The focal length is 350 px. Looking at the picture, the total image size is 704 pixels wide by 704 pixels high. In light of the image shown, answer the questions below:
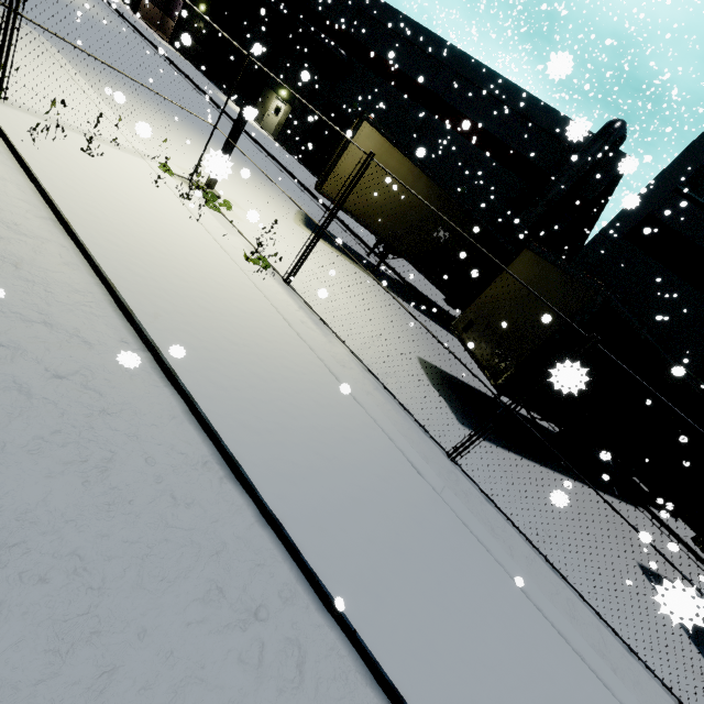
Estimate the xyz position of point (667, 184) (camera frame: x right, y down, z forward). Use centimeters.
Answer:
(1515, -806, 1692)

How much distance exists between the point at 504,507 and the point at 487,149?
21.5 m

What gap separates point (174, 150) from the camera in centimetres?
1021

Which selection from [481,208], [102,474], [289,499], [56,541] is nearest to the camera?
[56,541]

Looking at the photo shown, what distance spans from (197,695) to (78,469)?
1.69m

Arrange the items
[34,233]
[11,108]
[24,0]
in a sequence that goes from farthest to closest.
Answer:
[11,108]
[24,0]
[34,233]

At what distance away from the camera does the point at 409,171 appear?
39.4 ft

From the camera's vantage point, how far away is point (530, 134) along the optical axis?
65.0 ft

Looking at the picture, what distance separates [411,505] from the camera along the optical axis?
4.47 metres

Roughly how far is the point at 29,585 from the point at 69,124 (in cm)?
786

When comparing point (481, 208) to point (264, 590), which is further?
point (481, 208)

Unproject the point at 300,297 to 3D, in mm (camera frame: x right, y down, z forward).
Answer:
(-1098, -1169, 7555)

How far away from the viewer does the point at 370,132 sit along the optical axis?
37.3 ft

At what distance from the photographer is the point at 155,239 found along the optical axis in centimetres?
537

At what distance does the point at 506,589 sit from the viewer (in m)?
4.43

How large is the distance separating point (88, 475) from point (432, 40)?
1121 inches

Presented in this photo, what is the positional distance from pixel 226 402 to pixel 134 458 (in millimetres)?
1044

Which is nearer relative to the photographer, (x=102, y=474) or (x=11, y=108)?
(x=102, y=474)

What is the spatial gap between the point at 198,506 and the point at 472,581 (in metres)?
3.27

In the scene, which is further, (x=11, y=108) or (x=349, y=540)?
(x=11, y=108)

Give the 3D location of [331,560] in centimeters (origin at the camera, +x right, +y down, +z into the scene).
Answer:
(-18, 188, 318)

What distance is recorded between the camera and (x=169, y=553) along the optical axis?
256 centimetres

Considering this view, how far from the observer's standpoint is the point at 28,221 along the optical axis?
13.6 feet
